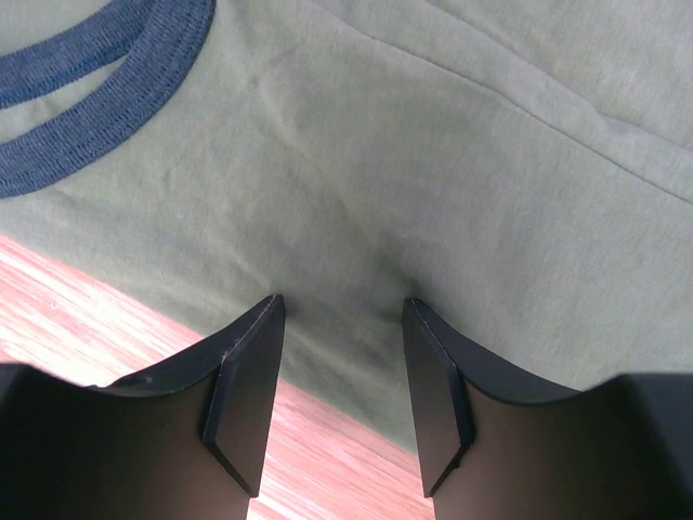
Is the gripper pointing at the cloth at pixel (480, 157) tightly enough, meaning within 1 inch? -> No.
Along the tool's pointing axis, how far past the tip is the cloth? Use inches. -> Around 1.4 inches.
